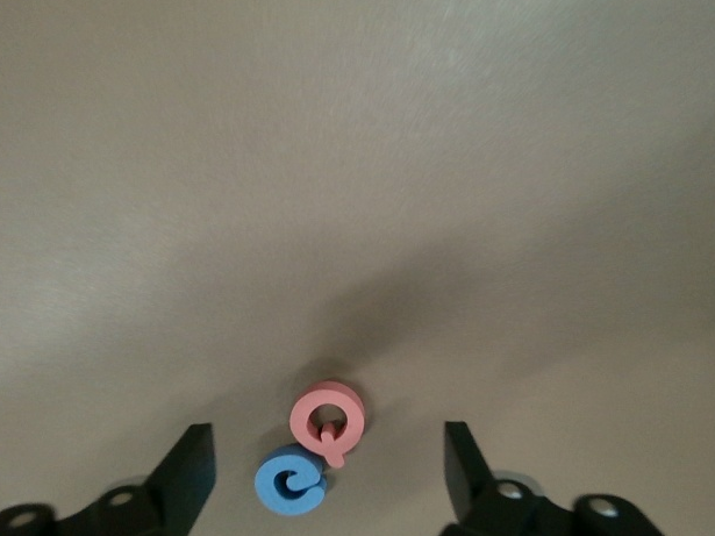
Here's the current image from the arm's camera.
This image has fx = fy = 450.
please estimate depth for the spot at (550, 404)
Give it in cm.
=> Close to 20.3 centimeters.
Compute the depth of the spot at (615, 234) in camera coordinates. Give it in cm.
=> Depth: 18.8 centimeters.
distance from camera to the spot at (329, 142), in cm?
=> Roughly 18.3 centimeters.
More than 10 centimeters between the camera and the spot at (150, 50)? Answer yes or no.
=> Yes.
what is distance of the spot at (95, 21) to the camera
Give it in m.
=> 0.176 meters, roughly.
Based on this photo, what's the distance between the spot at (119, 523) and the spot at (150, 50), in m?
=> Estimated: 0.166 meters.
